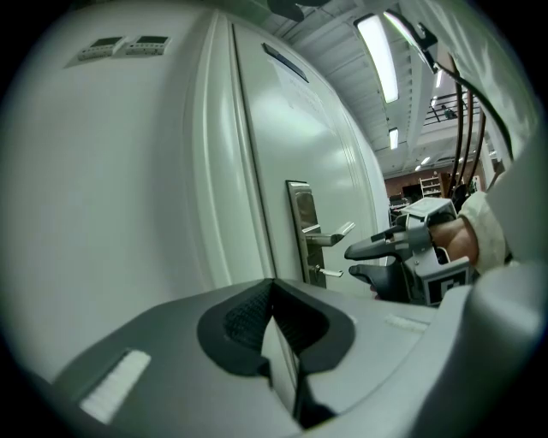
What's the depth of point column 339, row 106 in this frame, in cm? 78.9 cm
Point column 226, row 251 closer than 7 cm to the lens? no
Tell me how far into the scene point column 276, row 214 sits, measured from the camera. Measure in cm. 21.2 cm
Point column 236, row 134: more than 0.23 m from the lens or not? no
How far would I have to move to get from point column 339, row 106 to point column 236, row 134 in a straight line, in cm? 115.1 cm
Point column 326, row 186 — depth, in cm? 35.2 cm
